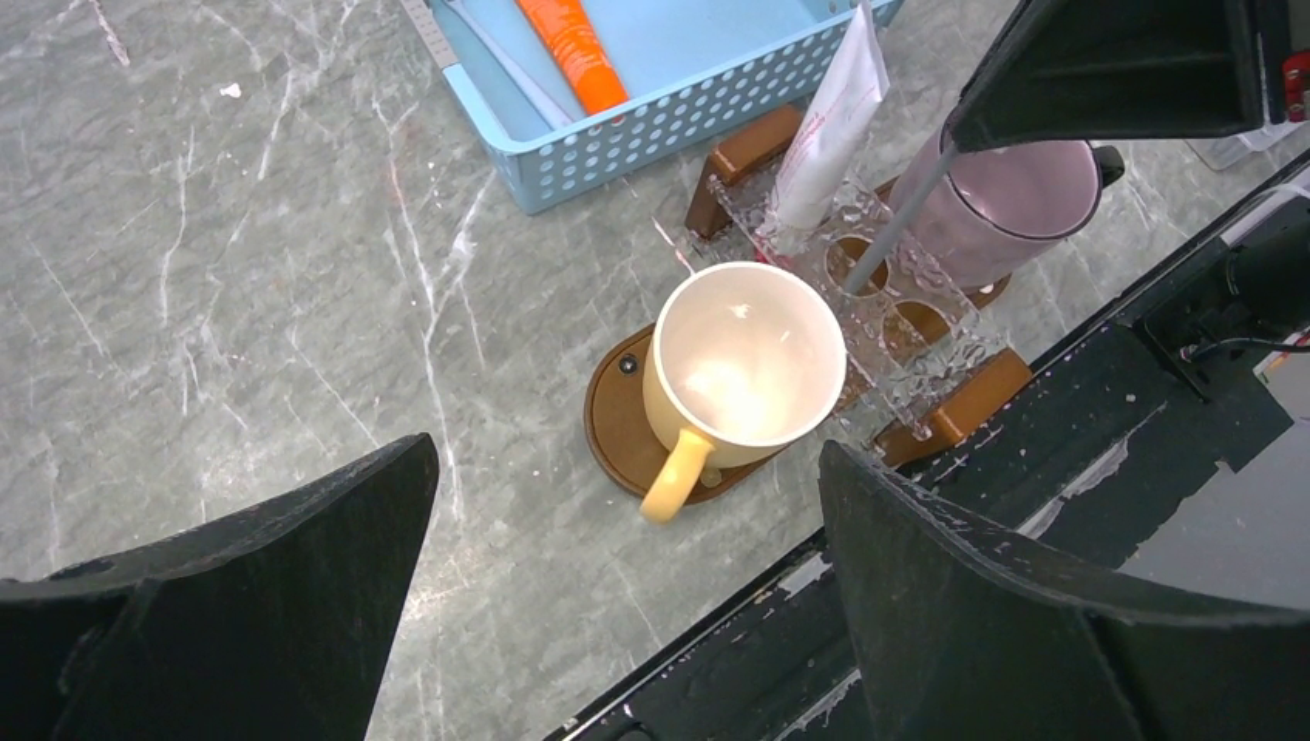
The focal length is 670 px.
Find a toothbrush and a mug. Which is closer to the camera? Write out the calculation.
Toothbrush: pixel (552, 111), depth ≈ 43.8 cm
Mug: pixel (743, 378), depth ≈ 36.3 cm
Comparison: 36.3 < 43.8
Closer to the camera: mug
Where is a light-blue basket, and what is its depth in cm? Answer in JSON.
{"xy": [711, 42], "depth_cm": 48.0}
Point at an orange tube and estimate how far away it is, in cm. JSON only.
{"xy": [575, 54], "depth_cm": 43.0}
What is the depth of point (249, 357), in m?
0.38
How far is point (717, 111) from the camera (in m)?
0.42
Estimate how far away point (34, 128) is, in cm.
40.0
